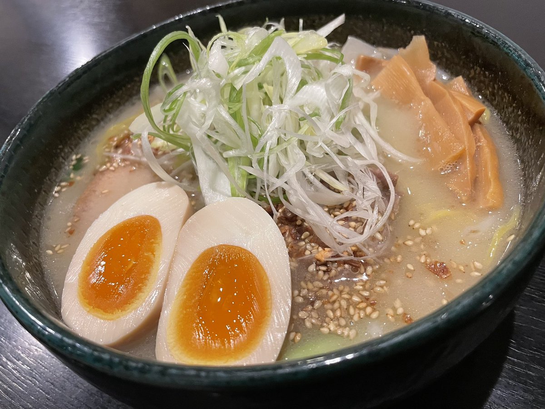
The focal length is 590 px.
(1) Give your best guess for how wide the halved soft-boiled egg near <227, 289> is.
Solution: 1.5 in
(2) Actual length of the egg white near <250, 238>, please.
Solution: 2.1 in
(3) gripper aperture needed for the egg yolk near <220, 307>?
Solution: 1.1 in
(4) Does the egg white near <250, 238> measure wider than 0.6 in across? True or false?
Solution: True
